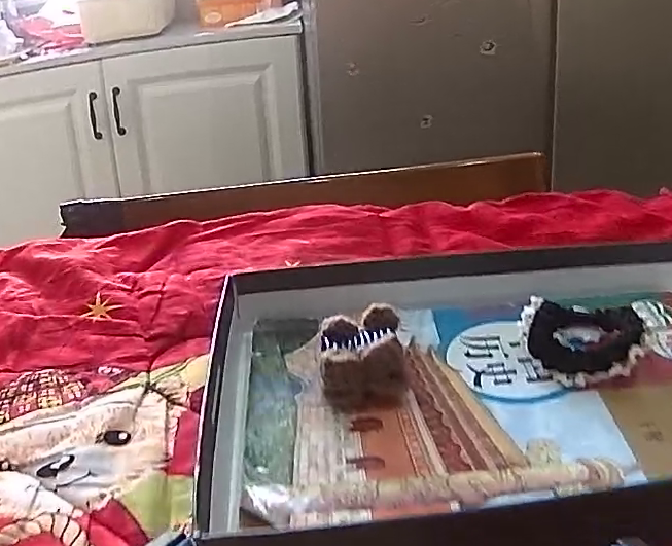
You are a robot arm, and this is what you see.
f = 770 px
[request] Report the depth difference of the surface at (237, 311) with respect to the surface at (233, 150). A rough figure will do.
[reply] -1.3 m
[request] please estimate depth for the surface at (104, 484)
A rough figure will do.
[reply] 0.3 m
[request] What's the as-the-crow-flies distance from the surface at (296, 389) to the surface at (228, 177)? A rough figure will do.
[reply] 1.4 m
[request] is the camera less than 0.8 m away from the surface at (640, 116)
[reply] no
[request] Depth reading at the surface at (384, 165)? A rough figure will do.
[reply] 1.4 m
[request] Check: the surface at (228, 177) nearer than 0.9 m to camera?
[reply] no
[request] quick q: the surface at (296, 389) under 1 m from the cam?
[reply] yes
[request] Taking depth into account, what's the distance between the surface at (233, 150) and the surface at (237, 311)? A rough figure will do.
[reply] 1.4 m
